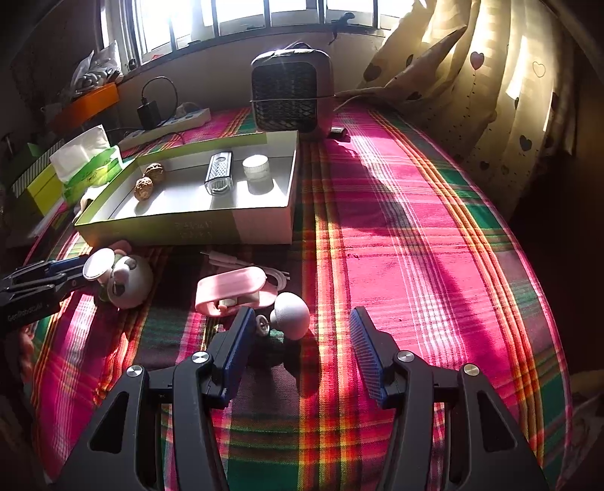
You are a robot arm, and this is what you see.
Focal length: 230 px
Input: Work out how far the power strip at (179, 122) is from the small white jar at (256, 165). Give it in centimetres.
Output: 34.9 centimetres.
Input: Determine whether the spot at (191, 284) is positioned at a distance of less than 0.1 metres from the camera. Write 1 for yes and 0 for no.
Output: 0
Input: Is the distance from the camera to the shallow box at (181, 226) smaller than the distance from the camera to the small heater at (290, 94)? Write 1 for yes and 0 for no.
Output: 1
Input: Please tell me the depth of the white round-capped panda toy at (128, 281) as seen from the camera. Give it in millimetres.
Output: 136 millimetres.
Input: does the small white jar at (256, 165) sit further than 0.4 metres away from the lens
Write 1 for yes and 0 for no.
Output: 0
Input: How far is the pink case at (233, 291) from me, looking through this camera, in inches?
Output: 4.8 inches.
